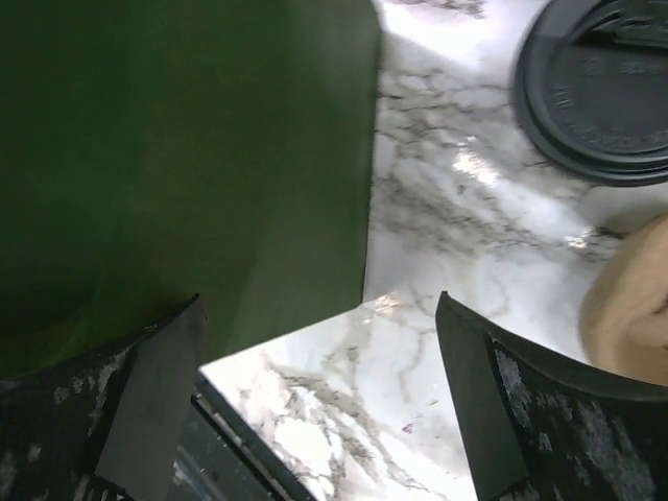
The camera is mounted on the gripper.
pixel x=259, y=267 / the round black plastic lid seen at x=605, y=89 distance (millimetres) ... 157
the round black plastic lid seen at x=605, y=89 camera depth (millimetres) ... 154
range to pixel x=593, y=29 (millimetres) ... 154
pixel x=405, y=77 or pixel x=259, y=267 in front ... pixel x=259, y=267
